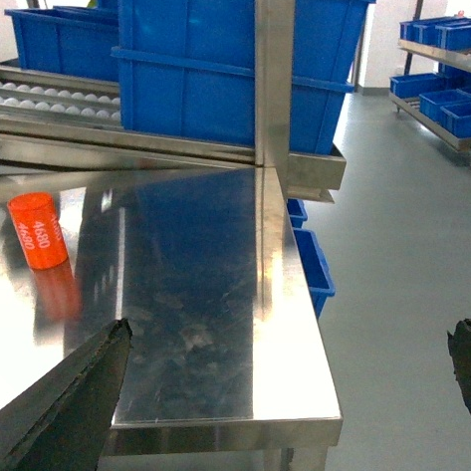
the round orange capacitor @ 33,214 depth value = 0.45 m
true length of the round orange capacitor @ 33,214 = 0.09 m
